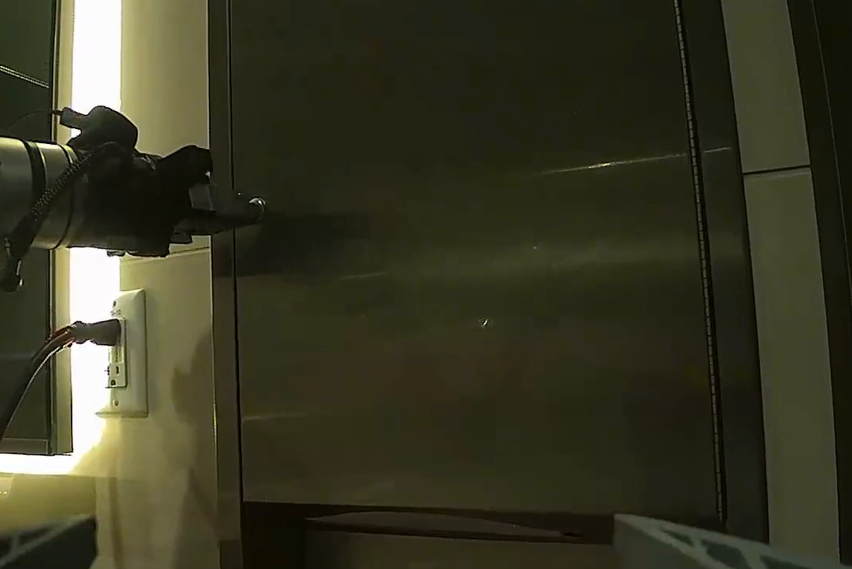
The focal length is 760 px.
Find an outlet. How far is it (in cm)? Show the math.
Pixel: (129, 356)
Opposite edges: (123, 416), (125, 291)
Size in pixels = √((125 − 123)² + (416 − 291)²) = 125 px
Physical size ≈ 11.9 cm
Depth = focal length × physical size / size in pixels = 760 × 11.9 / 125 = 72.4 cm
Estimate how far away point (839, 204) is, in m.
0.253
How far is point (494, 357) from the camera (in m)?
0.558
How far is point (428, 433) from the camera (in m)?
0.579
